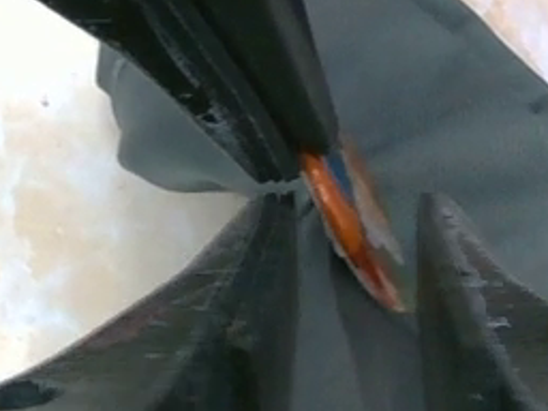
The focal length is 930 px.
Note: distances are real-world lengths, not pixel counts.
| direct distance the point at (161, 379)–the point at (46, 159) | 10.1 inches |
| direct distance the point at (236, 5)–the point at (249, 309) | 1.4 inches |
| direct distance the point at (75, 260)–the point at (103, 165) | 1.3 inches |
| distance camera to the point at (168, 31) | 4.3 inches |
